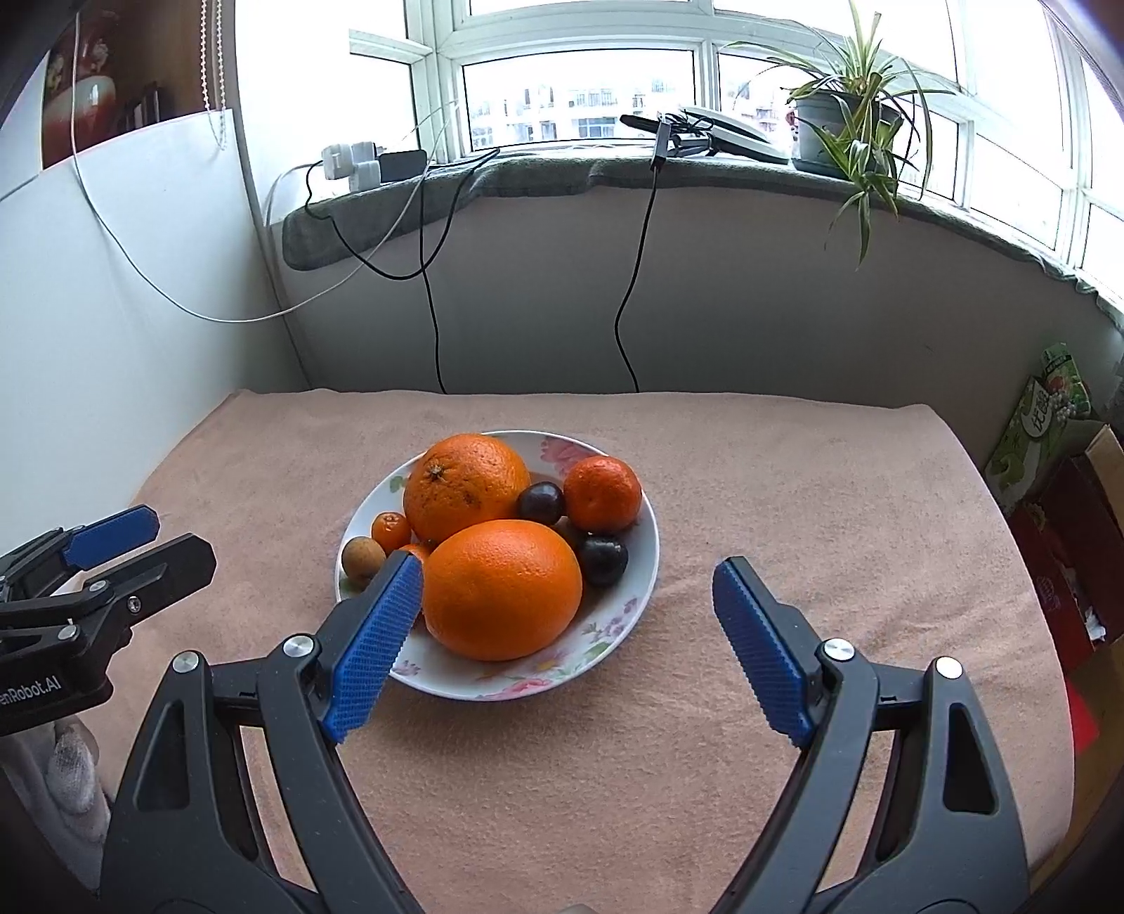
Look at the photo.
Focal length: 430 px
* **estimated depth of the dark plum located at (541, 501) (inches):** 8.4
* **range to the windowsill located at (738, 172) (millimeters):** 350
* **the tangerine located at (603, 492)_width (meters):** 0.039
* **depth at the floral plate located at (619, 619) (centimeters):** 18.5
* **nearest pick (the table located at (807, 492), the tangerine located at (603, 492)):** tangerine
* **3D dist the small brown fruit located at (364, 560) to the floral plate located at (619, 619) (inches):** 5.1
